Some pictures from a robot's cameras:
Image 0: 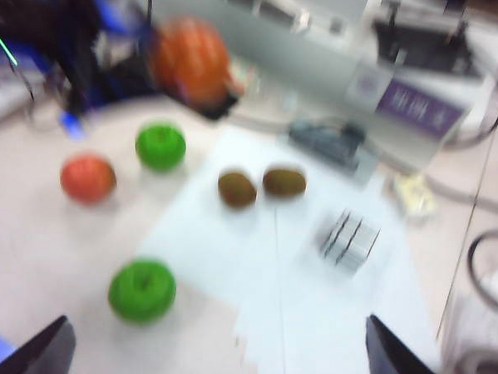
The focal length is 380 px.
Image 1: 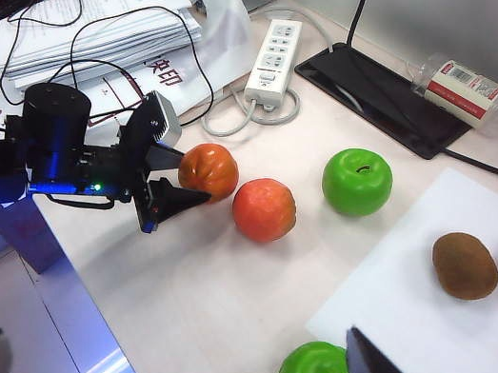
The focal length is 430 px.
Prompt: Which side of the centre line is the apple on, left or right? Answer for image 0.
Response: left

